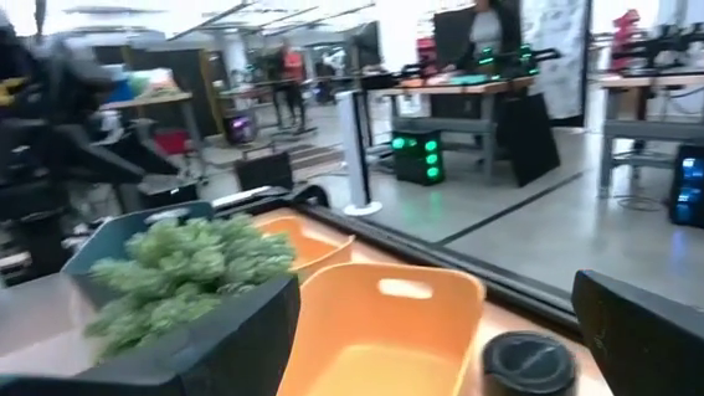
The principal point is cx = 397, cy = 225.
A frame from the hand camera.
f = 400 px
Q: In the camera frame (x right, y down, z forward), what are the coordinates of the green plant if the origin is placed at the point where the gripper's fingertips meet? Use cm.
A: (-14.3, 0.7, 16.4)
